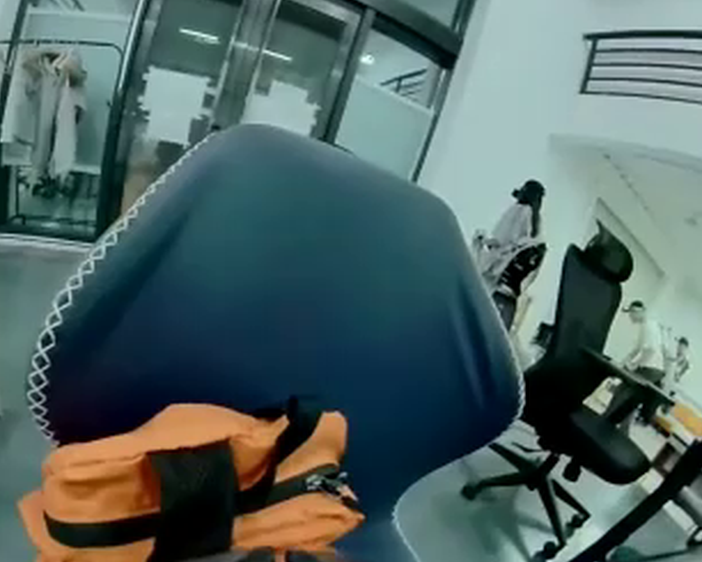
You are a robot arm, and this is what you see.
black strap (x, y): (191, 492)
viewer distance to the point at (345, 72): 9.5 feet
